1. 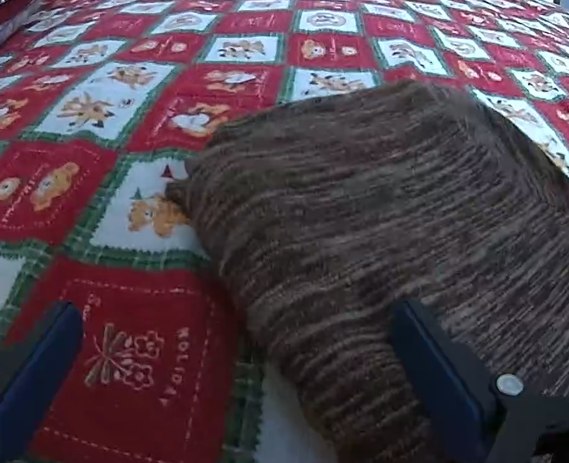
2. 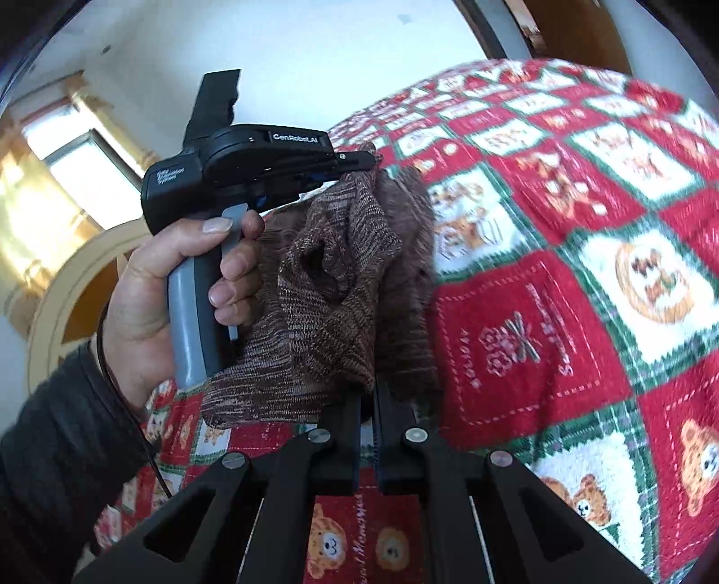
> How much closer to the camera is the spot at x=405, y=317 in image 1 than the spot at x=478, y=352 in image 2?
28 mm
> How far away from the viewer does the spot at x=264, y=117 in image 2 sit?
1442 mm
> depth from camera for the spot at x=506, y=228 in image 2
169 mm
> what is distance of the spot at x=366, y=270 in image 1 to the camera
128 mm
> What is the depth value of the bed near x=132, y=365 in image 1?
134 mm
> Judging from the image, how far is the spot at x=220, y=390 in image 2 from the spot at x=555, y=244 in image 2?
222 mm
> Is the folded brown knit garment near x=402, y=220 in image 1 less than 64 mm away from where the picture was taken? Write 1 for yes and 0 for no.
0
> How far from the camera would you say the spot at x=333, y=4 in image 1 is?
509 mm
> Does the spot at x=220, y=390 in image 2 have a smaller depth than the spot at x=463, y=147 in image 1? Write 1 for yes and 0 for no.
1
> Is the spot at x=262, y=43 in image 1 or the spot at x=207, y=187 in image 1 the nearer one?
the spot at x=207, y=187 in image 1
